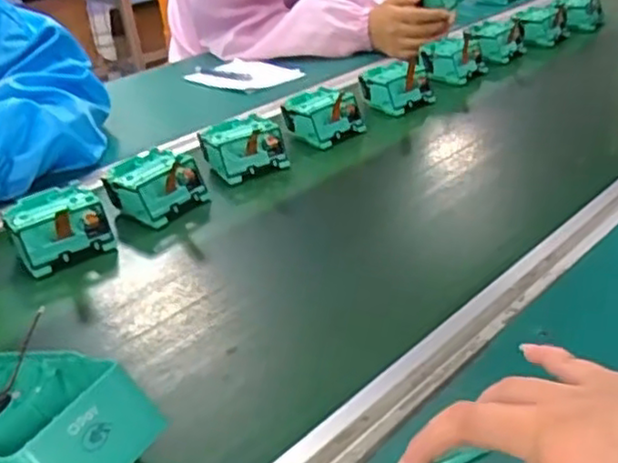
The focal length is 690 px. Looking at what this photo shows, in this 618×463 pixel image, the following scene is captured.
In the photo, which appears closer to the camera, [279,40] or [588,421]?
[588,421]

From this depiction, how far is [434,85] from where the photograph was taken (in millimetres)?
889

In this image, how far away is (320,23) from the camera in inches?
39.90

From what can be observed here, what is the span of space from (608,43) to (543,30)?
9.7 cm

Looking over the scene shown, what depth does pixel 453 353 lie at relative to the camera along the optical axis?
44.5 cm

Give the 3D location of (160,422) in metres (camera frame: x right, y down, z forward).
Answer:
(-0.083, 0.108, 0.392)

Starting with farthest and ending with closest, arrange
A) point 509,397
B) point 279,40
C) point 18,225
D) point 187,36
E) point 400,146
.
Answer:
1. point 187,36
2. point 279,40
3. point 400,146
4. point 18,225
5. point 509,397

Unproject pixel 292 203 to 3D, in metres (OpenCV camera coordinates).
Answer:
(-0.015, -0.027, 0.653)

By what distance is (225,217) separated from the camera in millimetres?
643

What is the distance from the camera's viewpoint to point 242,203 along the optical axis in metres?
0.669

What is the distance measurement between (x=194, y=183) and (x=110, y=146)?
20.3cm

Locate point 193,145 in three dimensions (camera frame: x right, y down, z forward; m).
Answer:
(-0.127, -0.095, 0.764)

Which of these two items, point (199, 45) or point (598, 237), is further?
point (199, 45)

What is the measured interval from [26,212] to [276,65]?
0.530m

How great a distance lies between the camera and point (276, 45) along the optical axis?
40.82 inches

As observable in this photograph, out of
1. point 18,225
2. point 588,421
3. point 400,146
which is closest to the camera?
point 588,421

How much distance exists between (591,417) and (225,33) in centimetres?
94.1

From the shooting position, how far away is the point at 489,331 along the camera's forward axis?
46.1cm

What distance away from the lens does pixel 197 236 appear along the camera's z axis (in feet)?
2.038

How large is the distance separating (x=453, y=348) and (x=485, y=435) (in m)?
0.160

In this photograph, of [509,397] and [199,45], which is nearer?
[509,397]

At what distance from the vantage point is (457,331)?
0.463 metres
